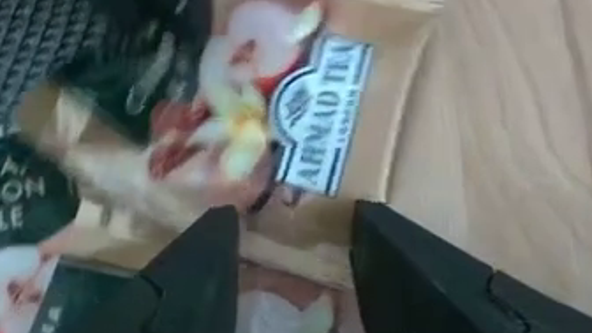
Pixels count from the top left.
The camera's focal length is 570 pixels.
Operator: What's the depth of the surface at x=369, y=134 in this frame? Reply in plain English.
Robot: About 0.114 meters.
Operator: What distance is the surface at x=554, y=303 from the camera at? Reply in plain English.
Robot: The depth is 0.071 meters.
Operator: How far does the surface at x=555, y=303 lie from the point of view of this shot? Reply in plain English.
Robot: Approximately 0.071 meters.
